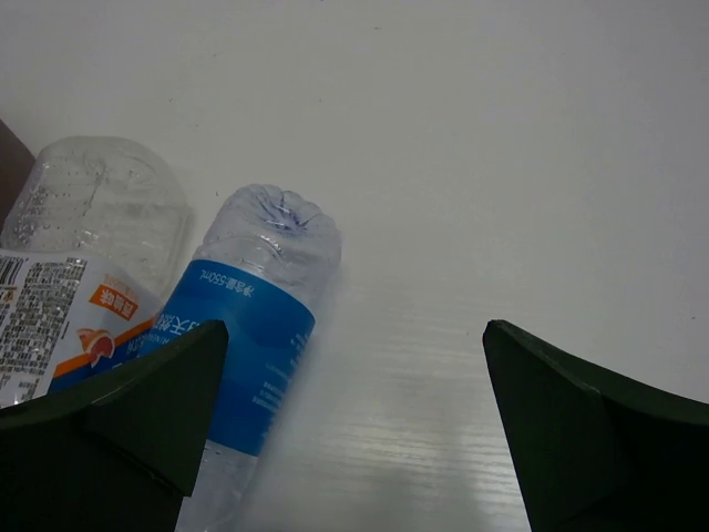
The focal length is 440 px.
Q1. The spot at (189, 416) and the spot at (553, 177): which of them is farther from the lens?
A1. the spot at (553, 177)

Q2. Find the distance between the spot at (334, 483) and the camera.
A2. roughly 19.1 centimeters

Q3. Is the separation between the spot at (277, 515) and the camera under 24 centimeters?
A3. yes

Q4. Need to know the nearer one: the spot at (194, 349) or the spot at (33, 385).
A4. the spot at (194, 349)

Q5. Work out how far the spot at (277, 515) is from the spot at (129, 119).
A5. roughly 27.3 centimeters

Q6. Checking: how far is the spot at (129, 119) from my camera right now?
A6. roughly 30.2 centimeters

